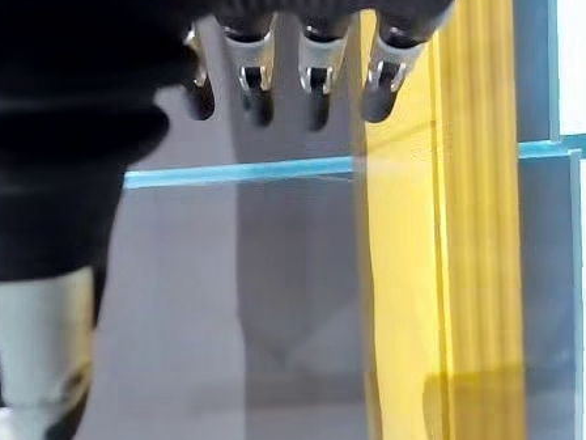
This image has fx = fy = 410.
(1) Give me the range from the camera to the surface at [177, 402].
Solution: About 86.5 cm.
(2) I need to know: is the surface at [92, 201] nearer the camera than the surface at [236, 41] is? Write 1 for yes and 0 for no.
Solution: 1
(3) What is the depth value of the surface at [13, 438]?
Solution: About 8.2 cm.
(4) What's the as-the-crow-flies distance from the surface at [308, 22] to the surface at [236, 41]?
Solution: About 2.8 cm.
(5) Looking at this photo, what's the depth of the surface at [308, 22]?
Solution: About 15.2 cm.
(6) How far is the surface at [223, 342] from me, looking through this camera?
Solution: About 86.0 cm.
